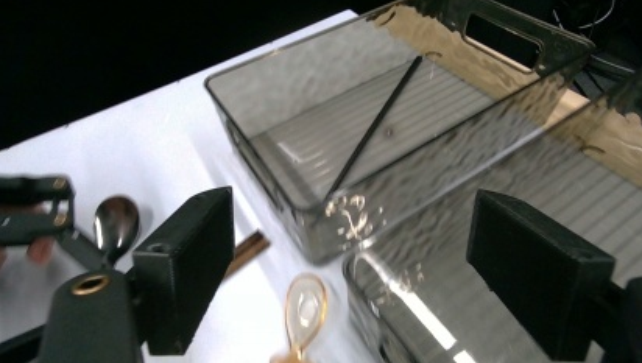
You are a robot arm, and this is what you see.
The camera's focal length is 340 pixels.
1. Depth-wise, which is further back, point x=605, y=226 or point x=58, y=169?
point x=58, y=169
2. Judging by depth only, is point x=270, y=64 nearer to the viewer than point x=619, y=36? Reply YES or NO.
YES
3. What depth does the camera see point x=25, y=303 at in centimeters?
24.7 cm
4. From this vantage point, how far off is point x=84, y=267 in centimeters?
18.9 cm
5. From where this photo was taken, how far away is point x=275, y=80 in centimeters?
30.2 cm
